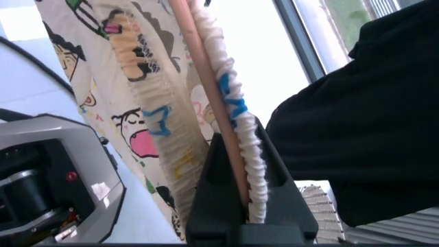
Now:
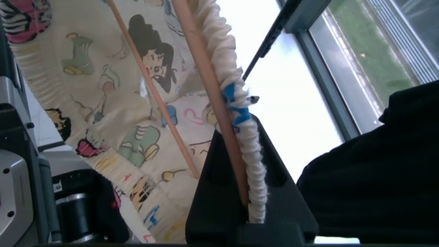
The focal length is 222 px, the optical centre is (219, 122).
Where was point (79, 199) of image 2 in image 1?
[27, 177]
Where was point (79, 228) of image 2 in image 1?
[35, 206]
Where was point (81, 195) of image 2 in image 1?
[27, 173]
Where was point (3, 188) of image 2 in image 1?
out of view
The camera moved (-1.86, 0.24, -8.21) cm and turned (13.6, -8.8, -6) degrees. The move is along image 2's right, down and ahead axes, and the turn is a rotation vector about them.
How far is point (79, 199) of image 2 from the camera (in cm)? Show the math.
Same point in image 1: (27, 177)
Lens distortion: too large to triangulate
Depth ≈ 80.0 cm
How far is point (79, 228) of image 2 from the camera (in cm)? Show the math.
Same point in image 1: (35, 206)
Lens distortion: too large to triangulate
Depth ≈ 77.8 cm
